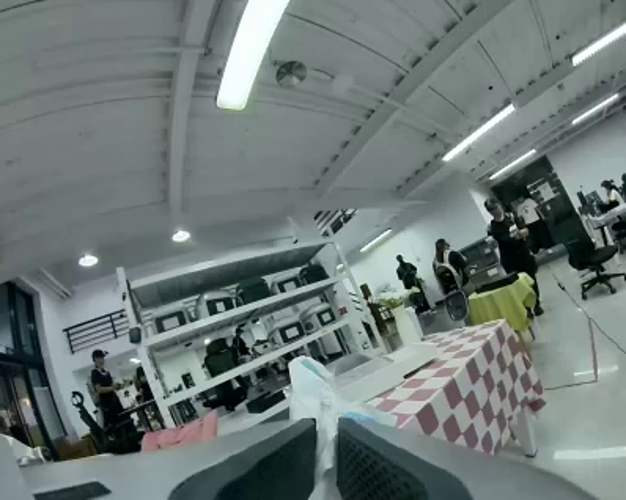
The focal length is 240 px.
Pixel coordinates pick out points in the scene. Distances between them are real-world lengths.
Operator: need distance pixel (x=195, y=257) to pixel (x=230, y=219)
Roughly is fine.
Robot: 3 ft
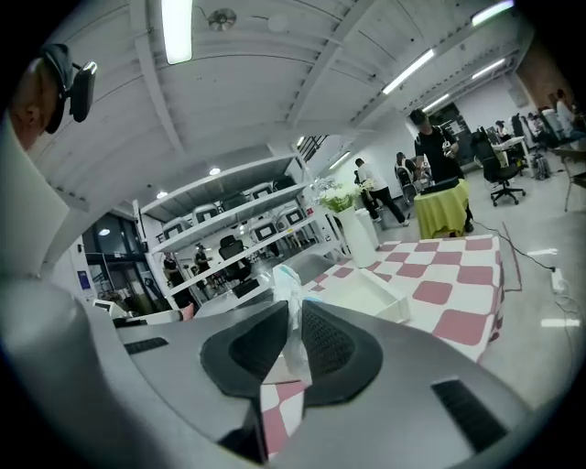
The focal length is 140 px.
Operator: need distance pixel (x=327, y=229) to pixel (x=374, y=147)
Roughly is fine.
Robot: 13 ft
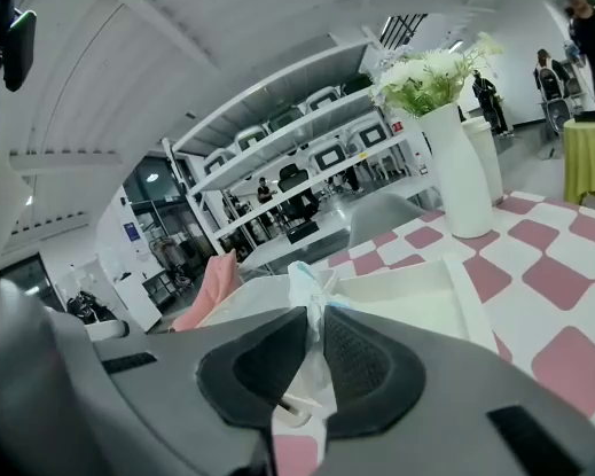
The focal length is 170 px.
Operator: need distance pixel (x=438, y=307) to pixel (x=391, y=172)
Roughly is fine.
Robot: 15 ft
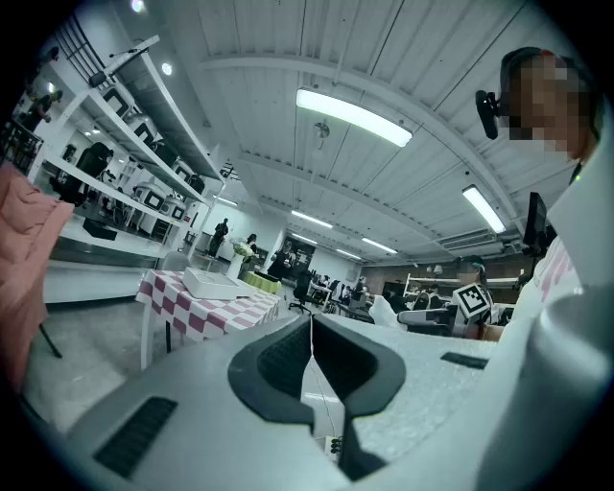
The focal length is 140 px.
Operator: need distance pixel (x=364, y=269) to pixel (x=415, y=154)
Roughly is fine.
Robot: 16 ft
